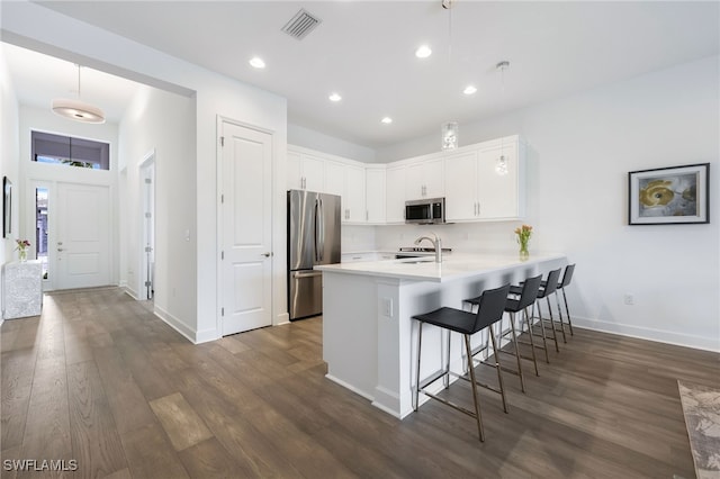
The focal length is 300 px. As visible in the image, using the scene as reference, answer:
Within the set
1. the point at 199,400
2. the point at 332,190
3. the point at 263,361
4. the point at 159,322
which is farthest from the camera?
the point at 332,190

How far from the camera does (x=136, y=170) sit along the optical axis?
17.7 ft

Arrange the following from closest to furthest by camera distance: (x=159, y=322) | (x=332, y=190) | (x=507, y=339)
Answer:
(x=507, y=339) < (x=159, y=322) < (x=332, y=190)

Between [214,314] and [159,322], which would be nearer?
[214,314]

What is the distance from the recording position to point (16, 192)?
5254 mm

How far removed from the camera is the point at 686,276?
3.21 metres

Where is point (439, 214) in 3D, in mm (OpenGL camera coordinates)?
(1281, 409, -4816)

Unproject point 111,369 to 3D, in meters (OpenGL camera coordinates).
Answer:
(-2.17, -1.13, -2.61)

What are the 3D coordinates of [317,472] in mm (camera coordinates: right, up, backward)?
(-209, -1159, -1480)

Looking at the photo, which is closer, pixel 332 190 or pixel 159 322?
pixel 159 322

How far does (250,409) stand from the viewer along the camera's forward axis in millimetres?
2018

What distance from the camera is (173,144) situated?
3.83m

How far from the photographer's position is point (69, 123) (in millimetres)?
6270

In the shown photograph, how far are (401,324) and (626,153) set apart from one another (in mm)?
3649

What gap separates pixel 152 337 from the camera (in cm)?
339

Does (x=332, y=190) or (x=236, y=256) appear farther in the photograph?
(x=332, y=190)

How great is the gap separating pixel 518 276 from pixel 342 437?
2738mm

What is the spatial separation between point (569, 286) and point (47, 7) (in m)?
6.04

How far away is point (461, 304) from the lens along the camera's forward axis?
264 cm

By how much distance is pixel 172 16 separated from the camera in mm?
2504

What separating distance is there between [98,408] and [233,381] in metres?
0.84

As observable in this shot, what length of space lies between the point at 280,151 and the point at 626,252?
14.6ft

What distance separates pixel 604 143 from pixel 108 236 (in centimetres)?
946
